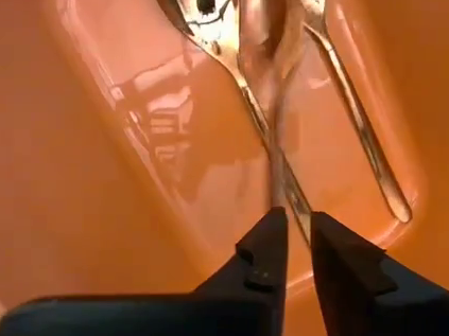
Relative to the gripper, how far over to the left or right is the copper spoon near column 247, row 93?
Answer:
left 2.4 cm
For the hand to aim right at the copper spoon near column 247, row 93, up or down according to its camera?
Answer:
up
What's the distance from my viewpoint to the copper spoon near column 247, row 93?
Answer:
approximately 19.8 cm
